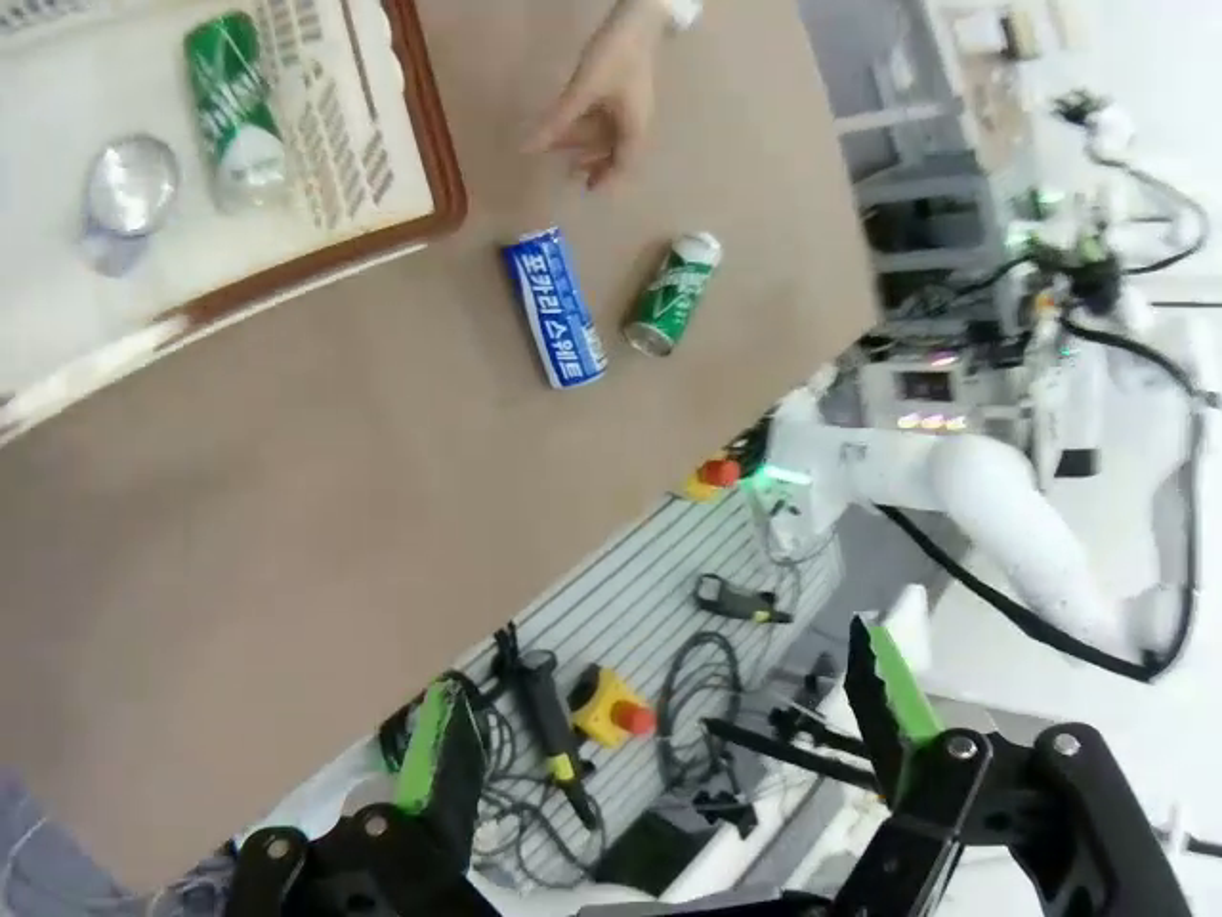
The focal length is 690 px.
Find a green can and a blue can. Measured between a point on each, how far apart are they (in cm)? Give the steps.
Green can: at (669, 291), depth ≈ 64.6 cm
Blue can: at (556, 308), depth ≈ 55.5 cm
Offset across the image ≈ 10.7 cm
Depth offset = 64.6 - 55.5 = 9.1 cm
Straight-line distance = sqrt(offset across the image^2 + depth offset^2) = sqrt(10.7^2 + 9.1^2) = 14.0 cm
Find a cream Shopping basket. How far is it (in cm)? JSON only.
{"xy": [411, 134], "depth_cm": 29.6}
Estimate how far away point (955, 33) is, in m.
1.783
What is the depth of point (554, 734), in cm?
78.3
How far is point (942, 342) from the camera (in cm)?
254.7
